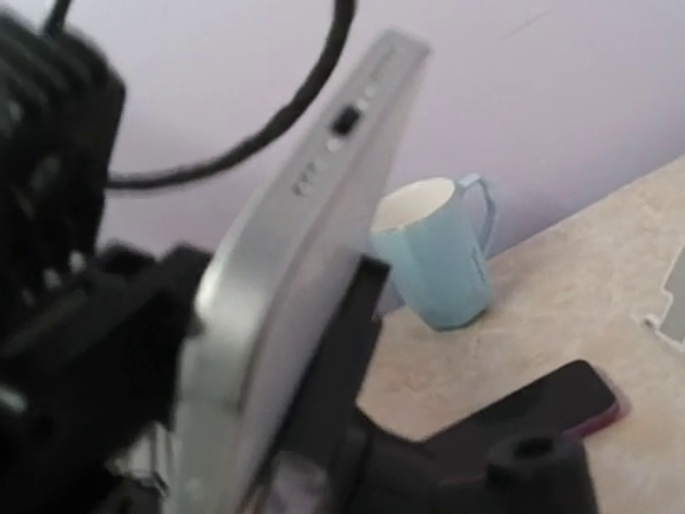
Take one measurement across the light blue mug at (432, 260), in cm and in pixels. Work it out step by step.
Physical span ≈ 12.8 cm
Endpoints: (432, 178), (432, 329)
Span in pixels = 329 − 178 = 151 px
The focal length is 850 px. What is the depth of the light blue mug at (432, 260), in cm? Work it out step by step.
Distance from the camera = focal length × physical span / span in pixels = 850 × 12.8 / 151 = 72.1 cm
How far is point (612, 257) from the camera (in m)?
0.71
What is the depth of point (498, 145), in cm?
80.8
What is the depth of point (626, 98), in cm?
82.5
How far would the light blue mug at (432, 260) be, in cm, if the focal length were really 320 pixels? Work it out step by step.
Distance from the camera = focal length × physical span / span in pixels = 320 × 12.8 / 151 = 27.1 cm
